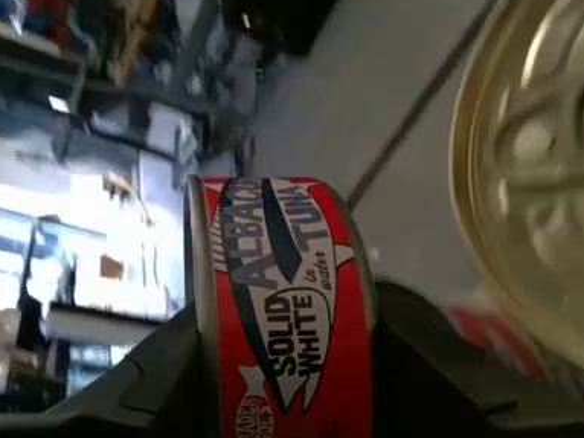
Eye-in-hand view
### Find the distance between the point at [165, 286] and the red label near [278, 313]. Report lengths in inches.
Approx. 144.3 in.

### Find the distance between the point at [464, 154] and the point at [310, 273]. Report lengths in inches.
Approx. 1.6 in.

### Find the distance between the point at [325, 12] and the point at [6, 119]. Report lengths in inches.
Approx. 107.0 in.

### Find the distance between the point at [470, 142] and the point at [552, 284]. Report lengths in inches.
Approx. 1.3 in.

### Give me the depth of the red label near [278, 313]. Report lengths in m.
Approx. 0.084 m.

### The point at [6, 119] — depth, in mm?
Approx. 3757 mm.

